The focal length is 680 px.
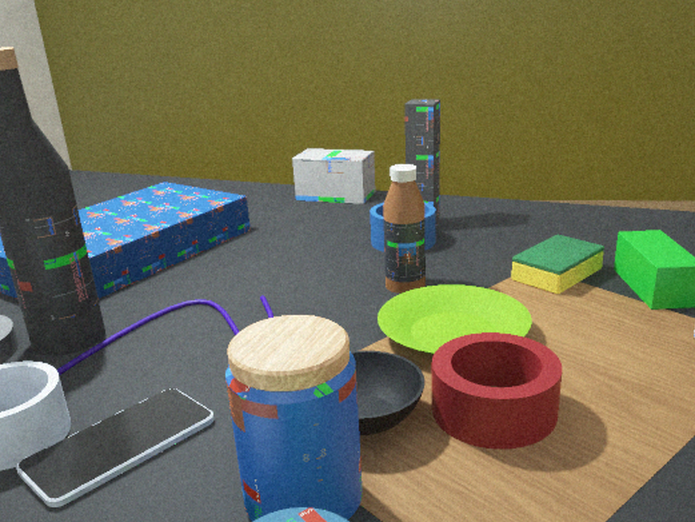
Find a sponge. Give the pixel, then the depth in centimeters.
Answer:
(556,263), 79.9 centimeters

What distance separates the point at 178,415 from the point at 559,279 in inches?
17.82

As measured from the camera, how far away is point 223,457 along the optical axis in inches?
21.64

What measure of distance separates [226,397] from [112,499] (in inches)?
5.77

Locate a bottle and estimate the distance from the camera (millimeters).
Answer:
[404, 231], 789 millimeters

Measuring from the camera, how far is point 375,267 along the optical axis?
89.8 centimetres

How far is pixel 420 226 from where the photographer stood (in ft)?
2.608

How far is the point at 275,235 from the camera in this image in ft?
3.387

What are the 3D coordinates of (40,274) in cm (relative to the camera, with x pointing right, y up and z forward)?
(-30.5, -1.4, 68.8)

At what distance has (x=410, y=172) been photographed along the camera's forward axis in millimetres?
774

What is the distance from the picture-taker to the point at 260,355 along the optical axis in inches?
16.91

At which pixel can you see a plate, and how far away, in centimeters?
[450,315], 74.9 centimeters

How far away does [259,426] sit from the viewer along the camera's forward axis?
42.5cm

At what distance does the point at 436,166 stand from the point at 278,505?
648 mm

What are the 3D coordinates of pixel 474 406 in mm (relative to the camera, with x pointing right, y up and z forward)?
(100, -115, 530)

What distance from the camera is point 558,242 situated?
0.862 meters
